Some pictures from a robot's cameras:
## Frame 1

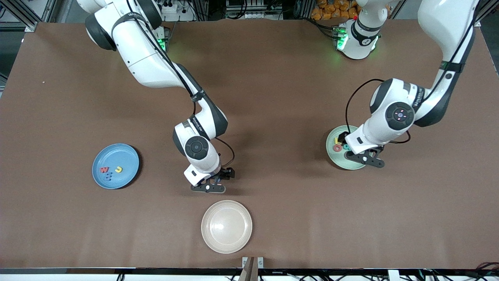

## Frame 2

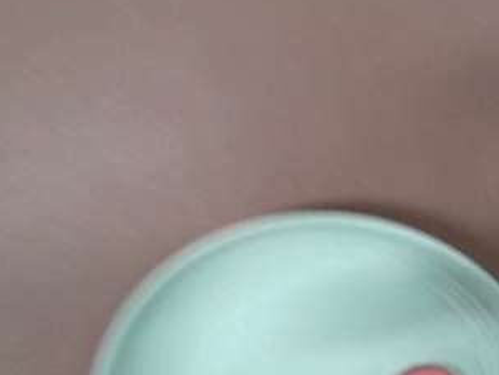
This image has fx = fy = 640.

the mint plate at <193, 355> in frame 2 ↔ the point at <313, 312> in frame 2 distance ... 5.8 centimeters
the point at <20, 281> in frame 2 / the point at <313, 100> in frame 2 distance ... 15.4 centimeters
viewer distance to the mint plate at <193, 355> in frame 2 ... 28.4 centimeters
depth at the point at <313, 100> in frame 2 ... 26.8 centimeters
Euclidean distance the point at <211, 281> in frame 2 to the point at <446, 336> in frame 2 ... 10.3 centimeters
